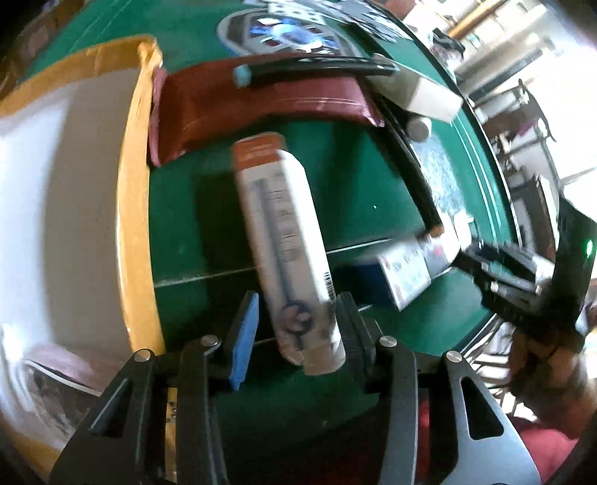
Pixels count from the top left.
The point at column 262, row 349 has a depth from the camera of 5.1 in.
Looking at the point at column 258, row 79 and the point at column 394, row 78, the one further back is the point at column 394, row 78.
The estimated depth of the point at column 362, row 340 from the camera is 3.0 in.
